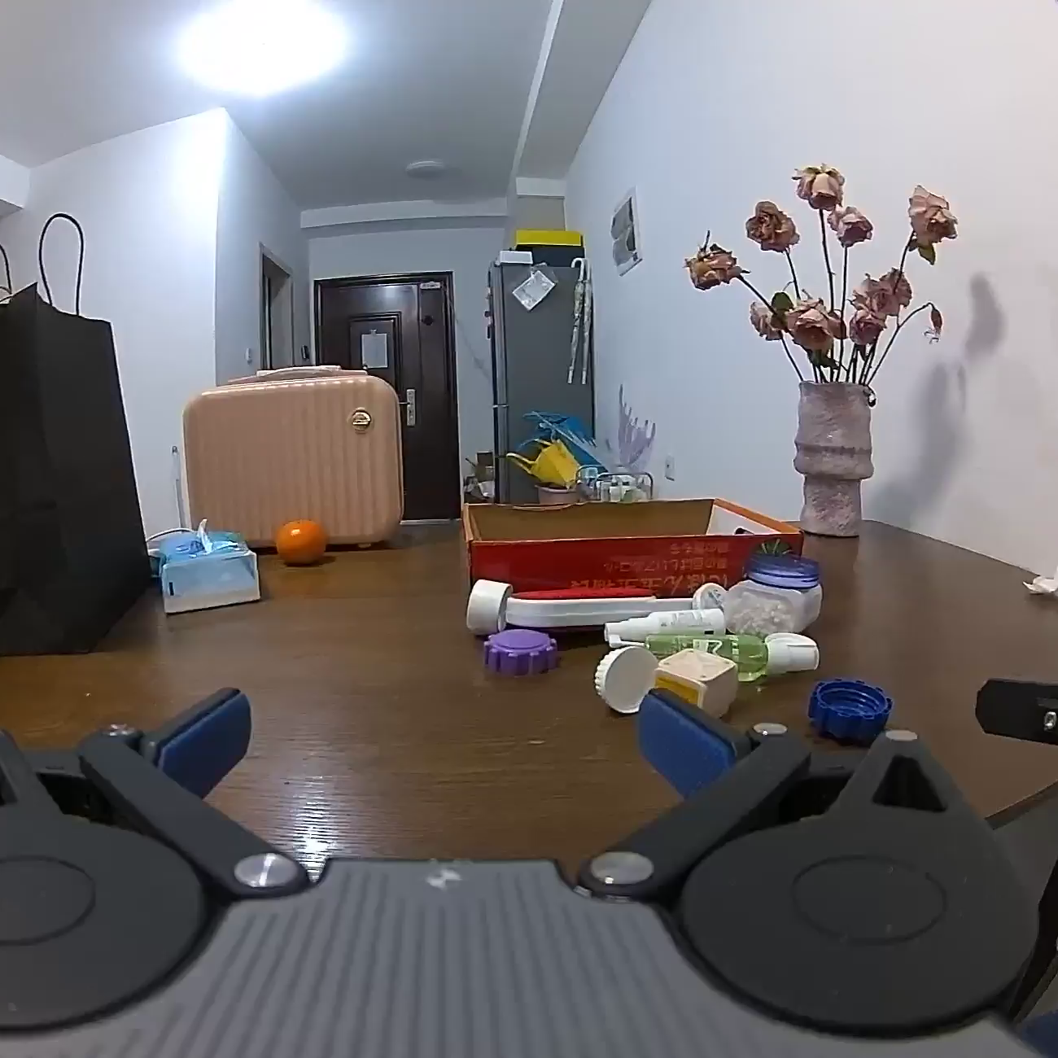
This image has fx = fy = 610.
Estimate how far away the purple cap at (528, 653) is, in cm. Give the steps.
Real size ≈ 5.3 cm
Edge pixels: (484, 653), (557, 653)
Size in the image = 557 − 484 = 73 px
Distance = focal length × real size ÷ size in the image = 610 × 5.3 ÷ 73 = 44.3 cm
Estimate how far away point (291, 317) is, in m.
4.34
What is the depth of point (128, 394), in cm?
280.6
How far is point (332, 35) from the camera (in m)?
2.00
